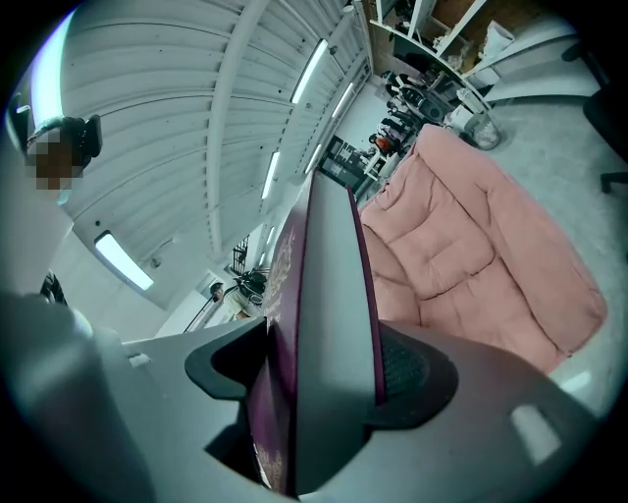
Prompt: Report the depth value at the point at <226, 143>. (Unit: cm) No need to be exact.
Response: 182

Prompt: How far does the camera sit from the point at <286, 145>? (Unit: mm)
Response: 3318

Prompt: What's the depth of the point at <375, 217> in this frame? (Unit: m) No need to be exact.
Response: 0.62

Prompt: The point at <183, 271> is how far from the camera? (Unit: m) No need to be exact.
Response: 2.53

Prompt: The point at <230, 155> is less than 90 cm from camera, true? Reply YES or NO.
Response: NO.

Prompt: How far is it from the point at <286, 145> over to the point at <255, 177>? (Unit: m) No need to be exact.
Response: 1.13

